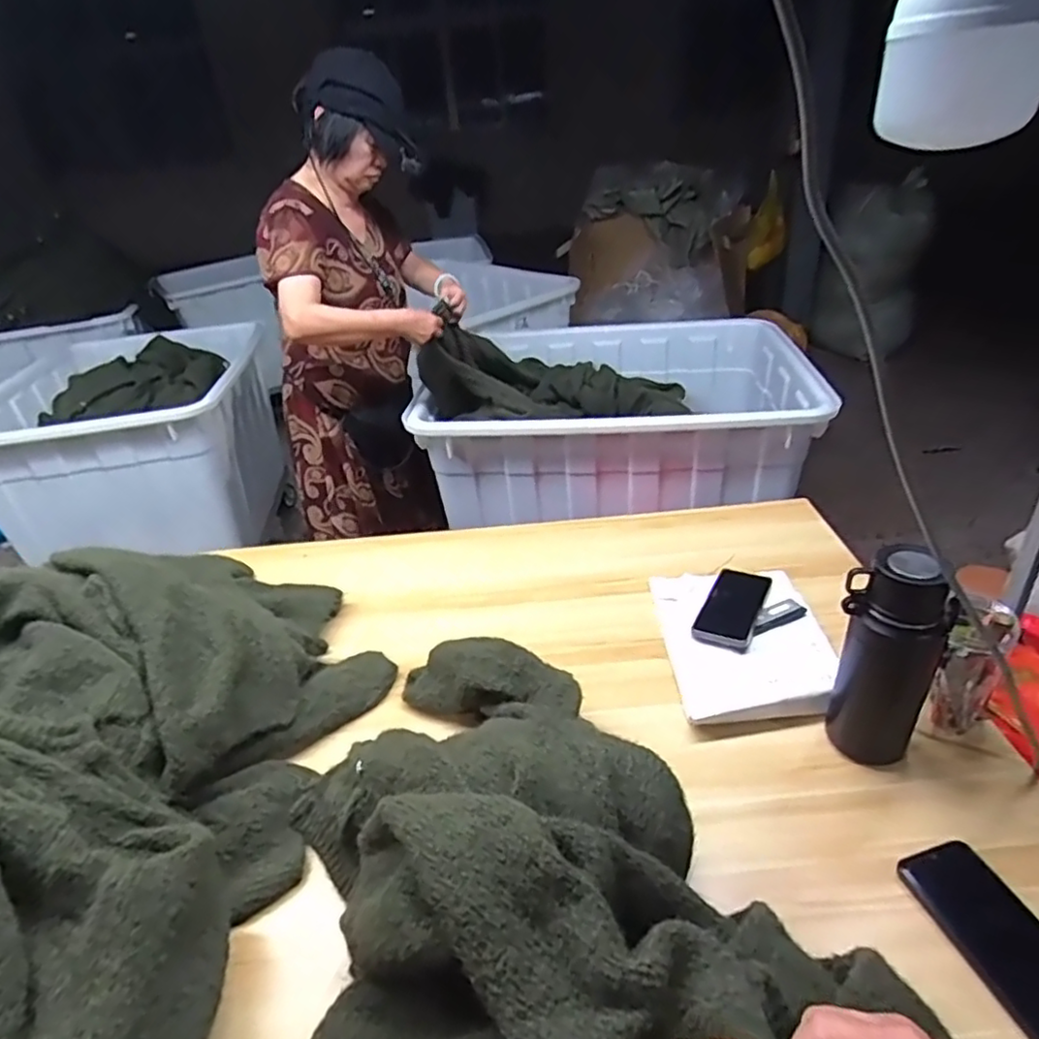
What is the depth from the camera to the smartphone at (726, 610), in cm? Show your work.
Opposite edges: (743, 572), (716, 646)
True size across the view ≈ 11.4 cm
Size in pixels = √((743 − 716)² + (646 − 572)²) = 79 px
Focal length ≈ 650 px
Depth = focal length × true size / size in pixels = 650 × 11.4 / 79 = 93.8 cm
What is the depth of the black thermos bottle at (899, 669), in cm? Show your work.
Opposite edges: (909, 545), (876, 766)
True size across the view ≈ 23.2 cm
Size in pixels = √((909 − 876)² + (766 − 545)²) = 223 px
Depth = focal length × true size / size in pixels = 650 × 23.2 / 223 = 67.6 cm
